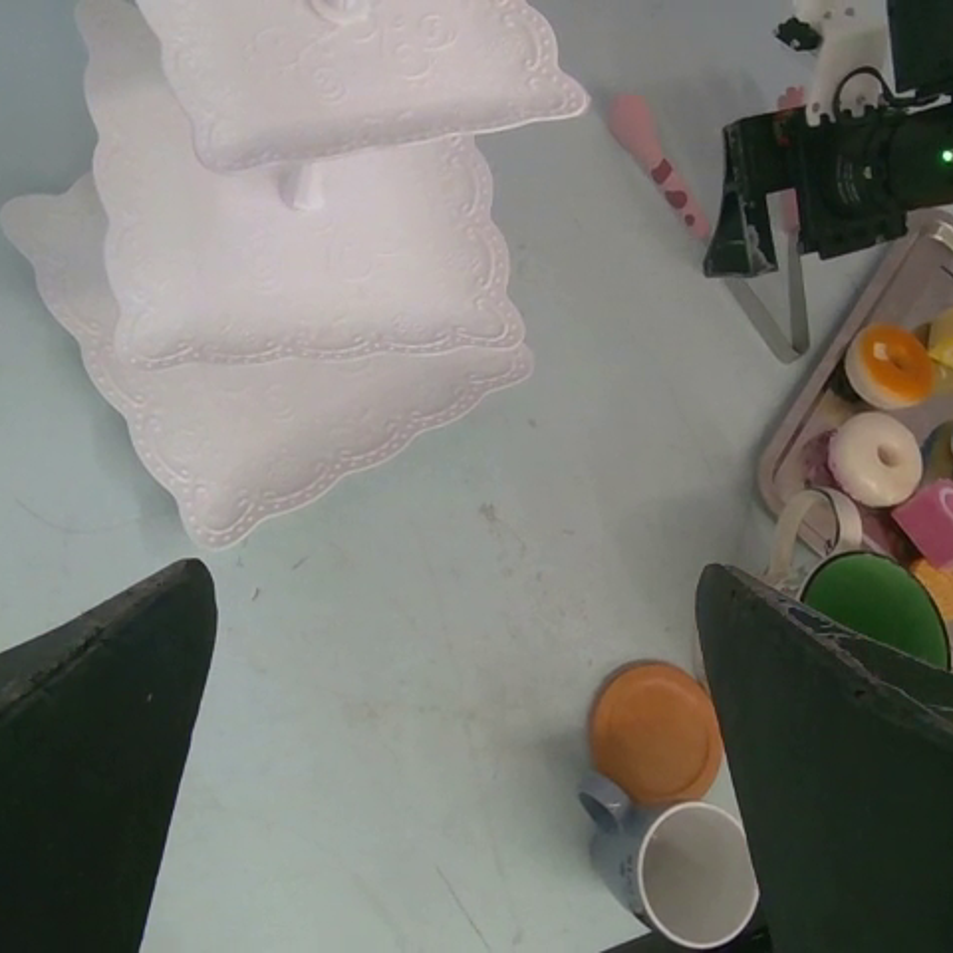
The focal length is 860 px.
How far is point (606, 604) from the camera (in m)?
0.550
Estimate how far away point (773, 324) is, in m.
0.649
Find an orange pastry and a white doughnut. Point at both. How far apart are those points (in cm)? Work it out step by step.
Orange pastry: at (890, 368), depth ~ 62.8 cm
White doughnut: at (872, 445), depth ~ 60.4 cm
Offset across the image ~ 6.4 cm
Depth offset = 62.8 - 60.4 = 2.4 cm
Distance = sqrt(offset across the image**2 + depth offset**2) = sqrt(6.4**2 + 2.4**2) = 6.8 cm
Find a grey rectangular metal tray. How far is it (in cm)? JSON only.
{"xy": [942, 269], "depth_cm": 71.7}
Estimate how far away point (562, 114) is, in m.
0.312
